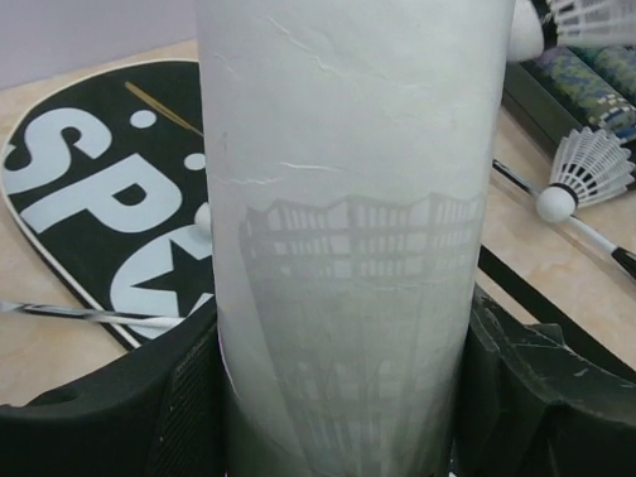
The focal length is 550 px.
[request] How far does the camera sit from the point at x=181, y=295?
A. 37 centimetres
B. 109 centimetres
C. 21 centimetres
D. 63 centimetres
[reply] A. 37 centimetres
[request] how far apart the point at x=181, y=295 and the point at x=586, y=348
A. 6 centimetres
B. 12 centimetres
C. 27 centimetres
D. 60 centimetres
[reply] C. 27 centimetres
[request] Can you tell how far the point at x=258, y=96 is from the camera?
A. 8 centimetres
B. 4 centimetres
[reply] A. 8 centimetres
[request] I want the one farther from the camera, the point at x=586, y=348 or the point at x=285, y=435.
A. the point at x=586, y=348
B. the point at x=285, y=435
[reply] A. the point at x=586, y=348
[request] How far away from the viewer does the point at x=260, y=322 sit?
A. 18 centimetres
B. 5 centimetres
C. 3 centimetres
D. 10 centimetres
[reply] D. 10 centimetres
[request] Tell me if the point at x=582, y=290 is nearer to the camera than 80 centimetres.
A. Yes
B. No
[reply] A. Yes
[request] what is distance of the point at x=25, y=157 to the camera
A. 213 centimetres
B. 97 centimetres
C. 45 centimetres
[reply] C. 45 centimetres
